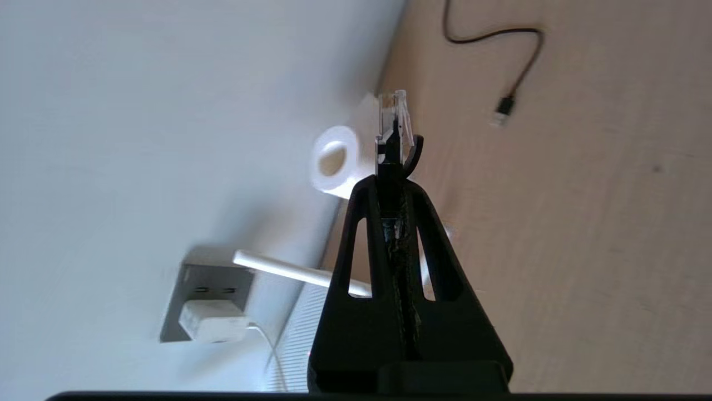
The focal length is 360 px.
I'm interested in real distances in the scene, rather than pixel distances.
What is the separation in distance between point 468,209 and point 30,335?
436mm

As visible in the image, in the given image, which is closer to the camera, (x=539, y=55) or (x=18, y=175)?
(x=18, y=175)

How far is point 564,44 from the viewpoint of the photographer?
361 millimetres

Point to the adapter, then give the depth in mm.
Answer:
(213, 321), 407 mm

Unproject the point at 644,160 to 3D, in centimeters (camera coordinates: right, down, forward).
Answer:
(23.8, -3.8, 29.7)

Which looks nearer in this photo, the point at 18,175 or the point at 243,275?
the point at 18,175

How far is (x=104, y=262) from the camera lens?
0.350m

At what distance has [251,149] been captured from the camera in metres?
0.423

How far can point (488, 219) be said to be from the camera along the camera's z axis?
37.9cm

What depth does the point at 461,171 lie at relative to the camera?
41.3cm

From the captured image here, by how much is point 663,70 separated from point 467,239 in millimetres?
222

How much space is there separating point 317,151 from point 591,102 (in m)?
0.279

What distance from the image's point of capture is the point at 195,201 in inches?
15.52

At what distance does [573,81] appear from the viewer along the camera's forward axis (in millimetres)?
348

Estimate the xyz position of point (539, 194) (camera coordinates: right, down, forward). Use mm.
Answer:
(176, -12, 349)

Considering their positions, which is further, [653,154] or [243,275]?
[243,275]

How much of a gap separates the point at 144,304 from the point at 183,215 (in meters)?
0.102

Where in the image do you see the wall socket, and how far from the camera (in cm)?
[207, 278], 41.9 cm

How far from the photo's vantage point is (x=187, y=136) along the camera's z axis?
0.374 meters

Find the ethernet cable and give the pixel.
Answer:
(394, 119)
